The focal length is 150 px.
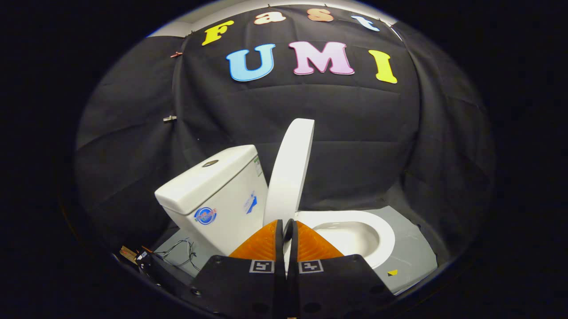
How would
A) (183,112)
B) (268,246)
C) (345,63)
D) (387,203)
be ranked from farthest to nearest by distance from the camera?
1. (387,203)
2. (183,112)
3. (345,63)
4. (268,246)

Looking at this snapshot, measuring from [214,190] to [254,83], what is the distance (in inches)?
29.86

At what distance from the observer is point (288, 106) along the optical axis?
2.514 feet

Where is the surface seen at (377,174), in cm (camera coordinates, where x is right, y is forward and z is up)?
(65.9, 92.1, -7.9)

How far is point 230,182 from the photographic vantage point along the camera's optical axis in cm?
34.3

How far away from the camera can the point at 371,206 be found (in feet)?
3.209

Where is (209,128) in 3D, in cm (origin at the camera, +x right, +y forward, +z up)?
(-53.9, 86.6, 29.2)

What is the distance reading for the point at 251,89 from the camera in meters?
0.733

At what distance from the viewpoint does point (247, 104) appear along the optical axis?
77.5cm

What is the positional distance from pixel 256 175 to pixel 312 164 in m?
0.519

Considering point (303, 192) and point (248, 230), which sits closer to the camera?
point (248, 230)

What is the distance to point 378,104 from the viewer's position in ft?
2.292

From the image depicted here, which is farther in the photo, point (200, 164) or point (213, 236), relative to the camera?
point (200, 164)

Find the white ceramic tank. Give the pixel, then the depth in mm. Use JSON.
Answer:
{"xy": [213, 195], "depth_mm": 276}

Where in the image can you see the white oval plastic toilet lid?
(289, 170)

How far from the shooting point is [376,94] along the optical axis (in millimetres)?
671

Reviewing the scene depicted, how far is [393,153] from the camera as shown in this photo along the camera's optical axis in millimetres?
836

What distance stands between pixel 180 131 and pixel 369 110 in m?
1.340

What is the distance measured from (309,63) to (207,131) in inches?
33.10
